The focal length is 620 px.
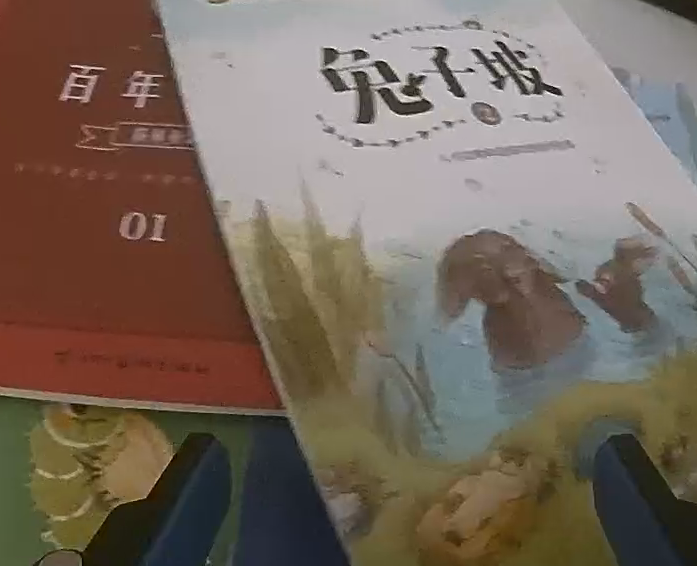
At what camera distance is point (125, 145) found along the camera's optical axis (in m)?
0.15

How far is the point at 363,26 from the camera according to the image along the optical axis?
188mm

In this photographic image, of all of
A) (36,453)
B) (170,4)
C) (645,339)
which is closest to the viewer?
(36,453)

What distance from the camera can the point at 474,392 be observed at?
0.13 m

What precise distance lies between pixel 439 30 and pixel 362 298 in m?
0.11

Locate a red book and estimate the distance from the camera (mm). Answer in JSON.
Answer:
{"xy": [32, 175], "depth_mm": 145}

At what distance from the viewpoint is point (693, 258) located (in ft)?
0.55

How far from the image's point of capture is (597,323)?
0.487 ft

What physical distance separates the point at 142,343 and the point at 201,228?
3.3 centimetres

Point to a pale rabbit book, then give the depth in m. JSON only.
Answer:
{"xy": [414, 235], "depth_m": 0.151}

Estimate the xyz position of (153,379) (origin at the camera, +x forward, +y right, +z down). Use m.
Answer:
(0.127, -0.042, 0.021)

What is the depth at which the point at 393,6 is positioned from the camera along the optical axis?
0.648 ft

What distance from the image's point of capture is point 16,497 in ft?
0.39

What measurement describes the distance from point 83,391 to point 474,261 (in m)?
0.10

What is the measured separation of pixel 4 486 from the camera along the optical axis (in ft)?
0.39

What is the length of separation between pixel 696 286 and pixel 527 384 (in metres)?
0.07

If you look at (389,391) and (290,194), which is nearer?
(389,391)

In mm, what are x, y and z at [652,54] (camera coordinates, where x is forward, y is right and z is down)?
(287, 162, -125)

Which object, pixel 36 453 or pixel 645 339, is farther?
pixel 645 339
